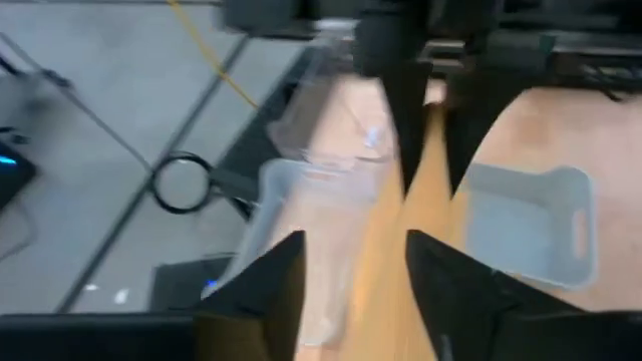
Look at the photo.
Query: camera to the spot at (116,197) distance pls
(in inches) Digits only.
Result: 65.4
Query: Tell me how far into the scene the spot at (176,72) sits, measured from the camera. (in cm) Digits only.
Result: 217.7
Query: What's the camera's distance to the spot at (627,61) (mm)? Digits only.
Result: 477
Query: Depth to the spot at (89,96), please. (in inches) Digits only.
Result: 86.5
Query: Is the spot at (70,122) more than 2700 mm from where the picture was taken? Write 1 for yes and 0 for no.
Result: 0
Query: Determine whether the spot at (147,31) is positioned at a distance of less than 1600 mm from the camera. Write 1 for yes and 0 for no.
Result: 0
